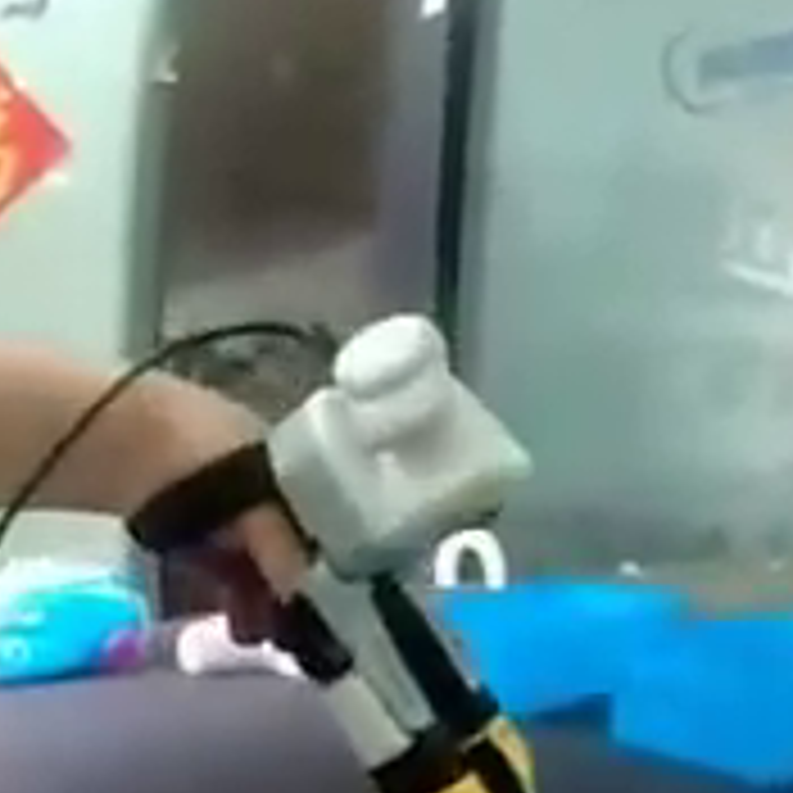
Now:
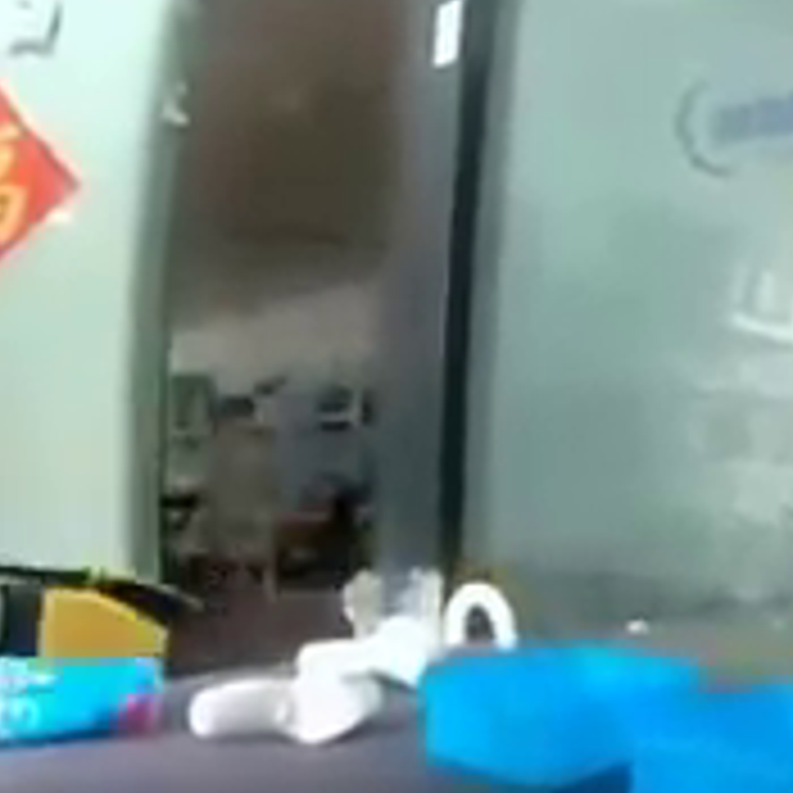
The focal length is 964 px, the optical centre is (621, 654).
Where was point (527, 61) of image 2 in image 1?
[515, 8]
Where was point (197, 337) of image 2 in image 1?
[192, 296]
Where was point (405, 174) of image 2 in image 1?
[398, 125]
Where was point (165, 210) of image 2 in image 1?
[159, 169]
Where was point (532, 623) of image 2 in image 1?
[523, 564]
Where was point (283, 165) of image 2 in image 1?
[277, 121]
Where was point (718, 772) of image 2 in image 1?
[703, 699]
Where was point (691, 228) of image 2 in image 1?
[682, 174]
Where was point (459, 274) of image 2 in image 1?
[452, 222]
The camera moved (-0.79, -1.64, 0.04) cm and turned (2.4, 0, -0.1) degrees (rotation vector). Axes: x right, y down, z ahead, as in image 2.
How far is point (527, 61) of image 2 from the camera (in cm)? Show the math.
In image 1: (515, 8)
Lens distortion: too large to triangulate
Depth ≈ 94.8 cm
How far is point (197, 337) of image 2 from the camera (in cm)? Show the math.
In image 1: (192, 296)
Lens distortion: too large to triangulate
Depth ≈ 160.6 cm
